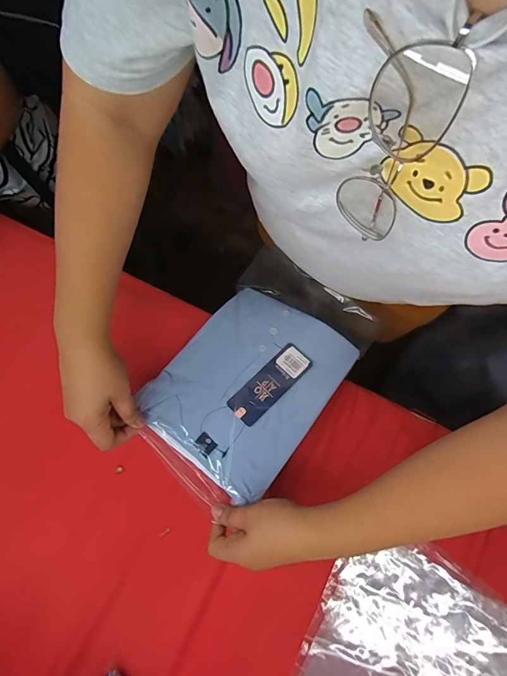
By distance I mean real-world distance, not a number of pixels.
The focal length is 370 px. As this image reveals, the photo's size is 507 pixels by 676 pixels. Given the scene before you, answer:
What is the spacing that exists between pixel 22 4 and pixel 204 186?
650 millimetres

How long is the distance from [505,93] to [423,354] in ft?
3.543

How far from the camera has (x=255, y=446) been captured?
0.457m

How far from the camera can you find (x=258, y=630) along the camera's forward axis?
472mm

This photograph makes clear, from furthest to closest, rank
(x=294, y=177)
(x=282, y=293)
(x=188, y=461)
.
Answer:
(x=282, y=293) > (x=188, y=461) > (x=294, y=177)

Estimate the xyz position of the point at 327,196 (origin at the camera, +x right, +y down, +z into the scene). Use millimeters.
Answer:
(56, -108, 282)

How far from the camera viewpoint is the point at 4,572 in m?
0.499

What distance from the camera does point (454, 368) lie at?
38.24 inches

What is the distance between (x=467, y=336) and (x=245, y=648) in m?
1.005

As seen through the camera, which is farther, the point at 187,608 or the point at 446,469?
the point at 187,608

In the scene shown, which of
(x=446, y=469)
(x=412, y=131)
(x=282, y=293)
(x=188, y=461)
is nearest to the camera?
(x=412, y=131)

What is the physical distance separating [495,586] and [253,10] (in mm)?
645

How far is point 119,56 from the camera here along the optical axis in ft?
0.867

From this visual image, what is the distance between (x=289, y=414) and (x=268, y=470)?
0.073 m

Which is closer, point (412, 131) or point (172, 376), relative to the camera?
point (412, 131)

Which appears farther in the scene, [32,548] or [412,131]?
[32,548]

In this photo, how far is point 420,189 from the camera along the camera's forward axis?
22.9cm

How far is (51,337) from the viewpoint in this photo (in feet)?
2.113

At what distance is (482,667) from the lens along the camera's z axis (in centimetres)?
45.2

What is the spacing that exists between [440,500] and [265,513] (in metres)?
0.175

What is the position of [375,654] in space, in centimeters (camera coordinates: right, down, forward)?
(15.1, 39.4, 45.8)

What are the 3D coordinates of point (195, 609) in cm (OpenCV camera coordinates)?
(-7.5, 35.0, 47.4)

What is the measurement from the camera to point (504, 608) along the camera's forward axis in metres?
0.465
